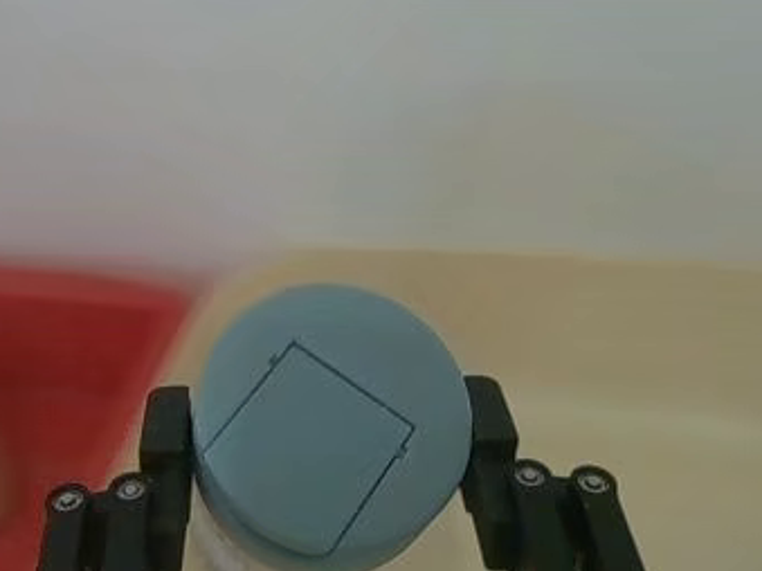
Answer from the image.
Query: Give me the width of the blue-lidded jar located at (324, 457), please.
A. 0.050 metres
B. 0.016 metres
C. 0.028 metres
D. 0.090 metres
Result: A.
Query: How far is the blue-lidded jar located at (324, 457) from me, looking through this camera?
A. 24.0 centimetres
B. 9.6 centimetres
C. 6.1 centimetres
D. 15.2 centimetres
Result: D.
